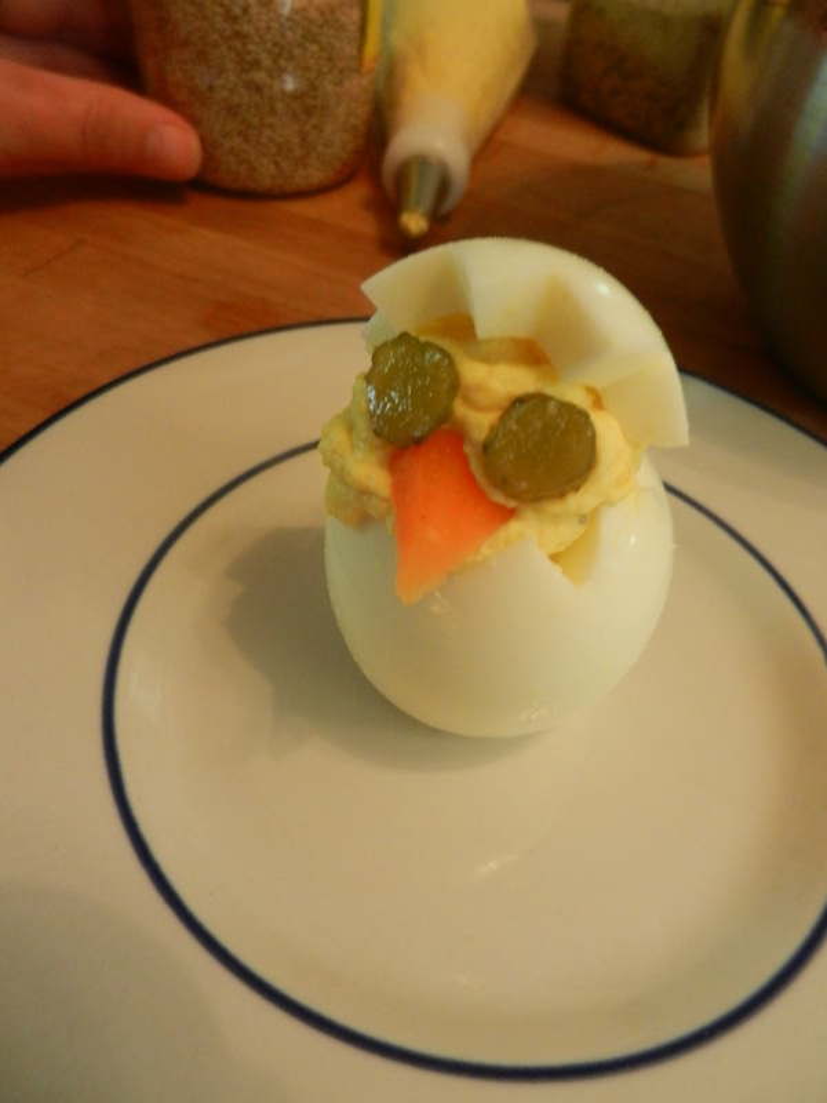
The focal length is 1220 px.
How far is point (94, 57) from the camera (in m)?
0.30
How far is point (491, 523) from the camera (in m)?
0.15
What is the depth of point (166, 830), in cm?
15.8
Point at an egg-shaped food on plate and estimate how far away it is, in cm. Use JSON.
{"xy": [502, 487], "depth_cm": 15.0}
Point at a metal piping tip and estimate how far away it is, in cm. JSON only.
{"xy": [419, 195], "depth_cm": 26.8}
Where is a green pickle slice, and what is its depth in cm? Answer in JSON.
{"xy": [410, 389], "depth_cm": 14.9}
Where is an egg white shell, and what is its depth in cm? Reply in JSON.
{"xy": [507, 619], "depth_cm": 15.5}
